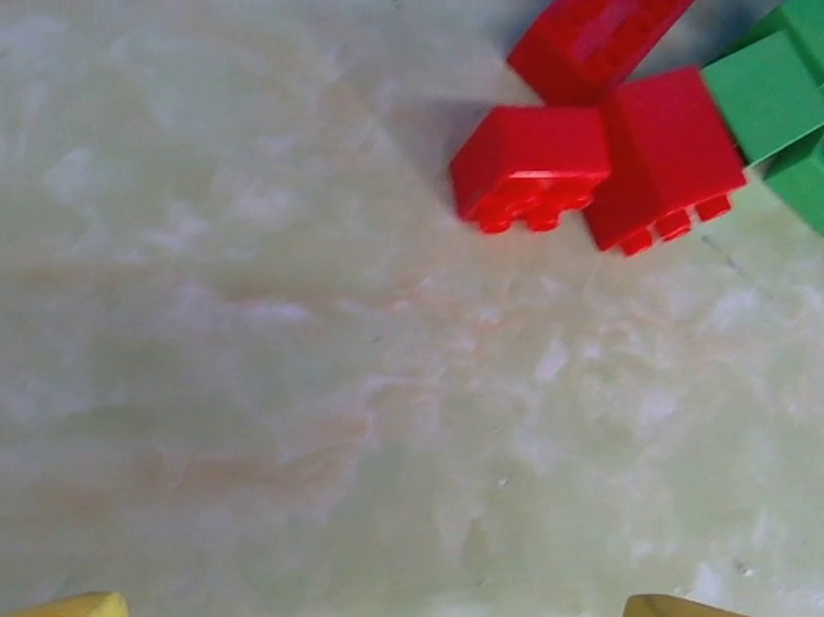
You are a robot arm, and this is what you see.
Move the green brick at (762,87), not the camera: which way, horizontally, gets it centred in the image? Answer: left
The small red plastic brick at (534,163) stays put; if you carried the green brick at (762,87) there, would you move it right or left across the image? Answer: left
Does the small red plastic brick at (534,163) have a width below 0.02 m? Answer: nope
